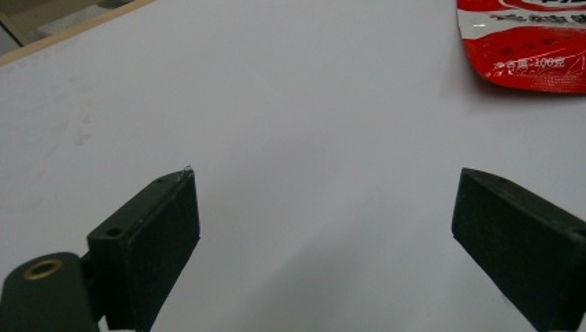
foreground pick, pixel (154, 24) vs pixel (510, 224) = Pixel (510, 224)
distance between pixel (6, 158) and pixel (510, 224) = 12.0 inches
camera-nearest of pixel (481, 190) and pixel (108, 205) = Pixel (481, 190)
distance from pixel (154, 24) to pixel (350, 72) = 9.2 inches
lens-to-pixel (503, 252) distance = 3.0 inches
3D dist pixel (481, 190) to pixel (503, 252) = 0.7 inches
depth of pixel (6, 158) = 8.7 inches
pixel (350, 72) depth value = 9.1 inches
